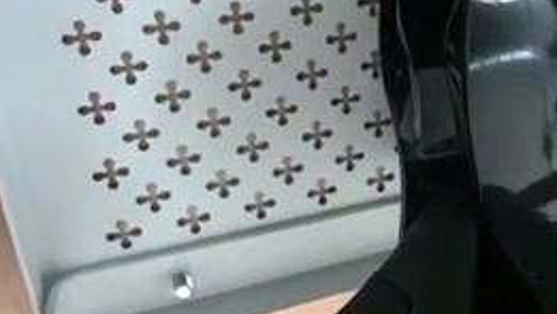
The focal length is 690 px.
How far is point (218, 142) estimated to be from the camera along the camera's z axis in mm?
168

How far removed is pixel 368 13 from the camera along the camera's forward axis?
16.2 cm

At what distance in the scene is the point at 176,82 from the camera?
160 mm

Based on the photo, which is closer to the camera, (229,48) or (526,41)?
(526,41)

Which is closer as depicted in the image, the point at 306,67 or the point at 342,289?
the point at 306,67

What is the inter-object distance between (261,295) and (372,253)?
31 mm

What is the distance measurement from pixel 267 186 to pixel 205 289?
30 mm

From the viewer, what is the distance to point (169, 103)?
0.532ft

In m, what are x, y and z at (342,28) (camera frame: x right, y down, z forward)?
(0.015, -0.030, 0.163)

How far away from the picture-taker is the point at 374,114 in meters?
0.175

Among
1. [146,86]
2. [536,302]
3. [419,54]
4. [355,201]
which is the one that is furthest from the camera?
[355,201]

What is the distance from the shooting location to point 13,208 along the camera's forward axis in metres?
0.164

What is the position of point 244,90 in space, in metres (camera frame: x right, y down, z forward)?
(-0.007, -0.015, 0.164)

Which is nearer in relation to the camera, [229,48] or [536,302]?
[536,302]

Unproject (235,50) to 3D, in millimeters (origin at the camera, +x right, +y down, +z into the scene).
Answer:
(-9, -24, 160)

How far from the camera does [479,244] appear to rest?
0.087 meters

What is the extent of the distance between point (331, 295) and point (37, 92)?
8.6 cm

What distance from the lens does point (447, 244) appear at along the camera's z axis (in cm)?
8.2

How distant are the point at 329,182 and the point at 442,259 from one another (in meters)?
0.101

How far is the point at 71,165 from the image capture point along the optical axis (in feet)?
0.535

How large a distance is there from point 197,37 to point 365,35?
39 mm

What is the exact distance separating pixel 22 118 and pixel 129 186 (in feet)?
0.087

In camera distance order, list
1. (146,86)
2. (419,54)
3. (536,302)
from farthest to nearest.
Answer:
(146,86), (419,54), (536,302)
